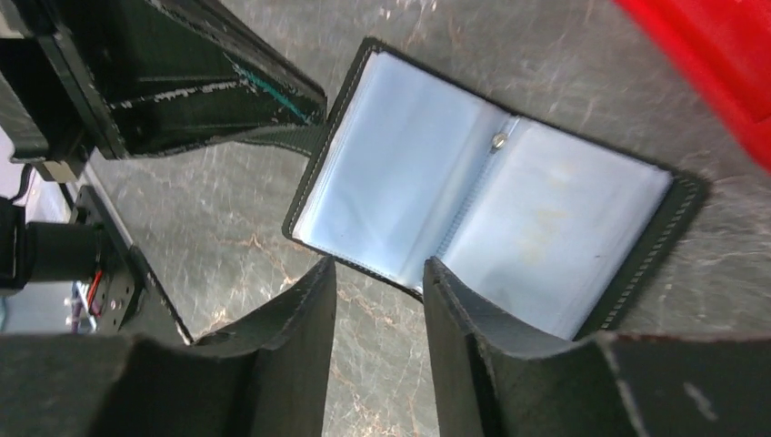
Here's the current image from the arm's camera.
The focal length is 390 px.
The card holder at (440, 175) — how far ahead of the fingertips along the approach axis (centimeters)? approx. 5.0 centimeters
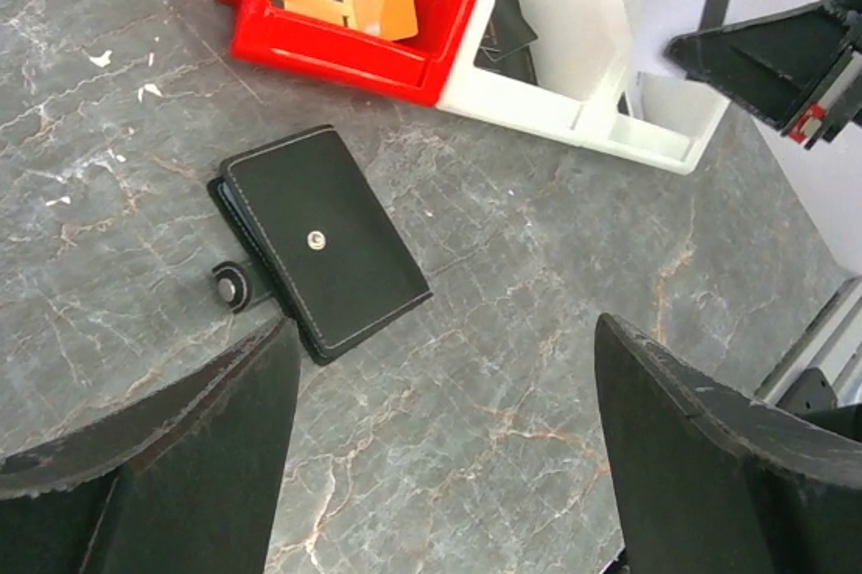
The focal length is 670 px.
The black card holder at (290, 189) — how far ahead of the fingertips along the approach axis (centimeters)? approx. 14.9 centimeters
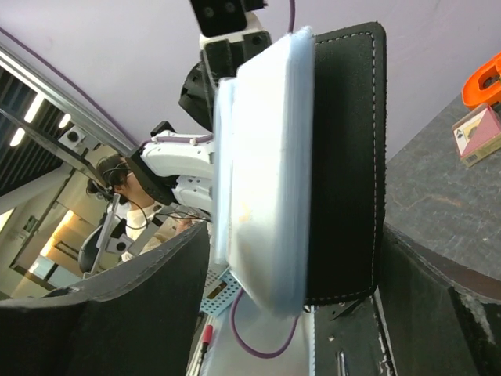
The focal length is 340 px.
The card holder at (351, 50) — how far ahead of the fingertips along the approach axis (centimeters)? approx. 2.3 centimeters
